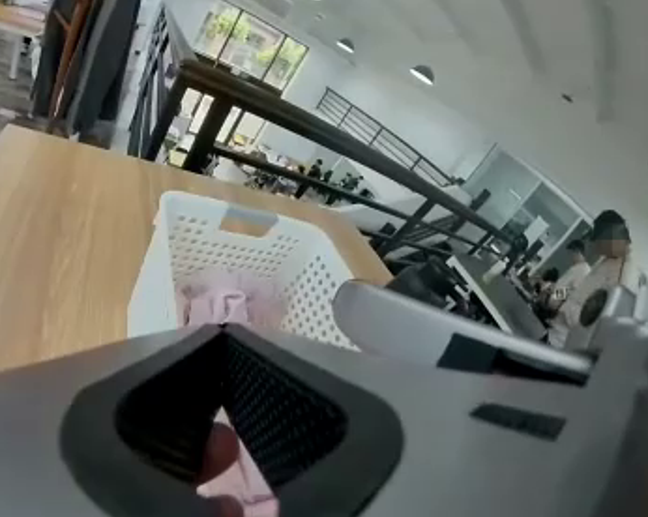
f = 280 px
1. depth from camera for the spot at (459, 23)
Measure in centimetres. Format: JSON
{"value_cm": 425.2}
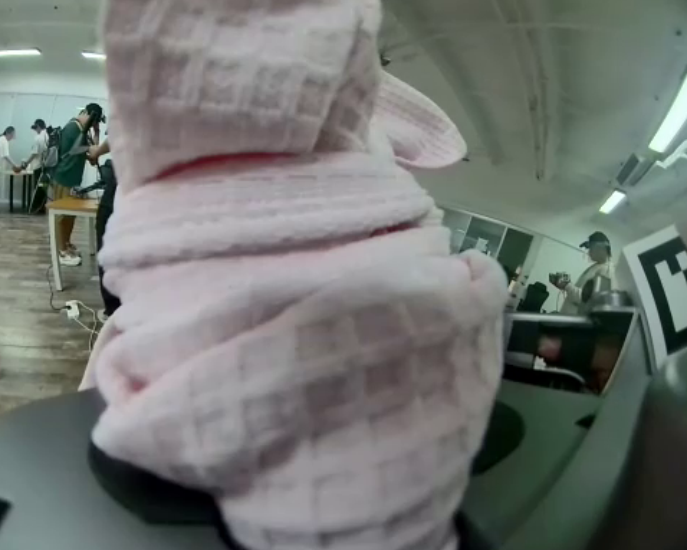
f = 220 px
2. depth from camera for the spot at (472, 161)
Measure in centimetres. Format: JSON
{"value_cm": 492.8}
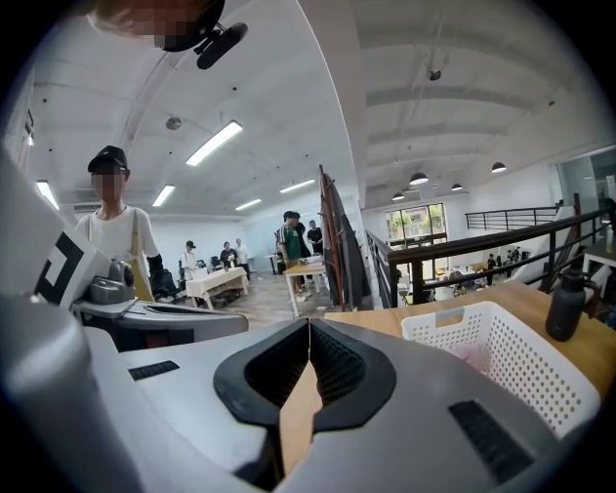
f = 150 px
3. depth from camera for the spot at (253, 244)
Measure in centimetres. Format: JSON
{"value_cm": 553.6}
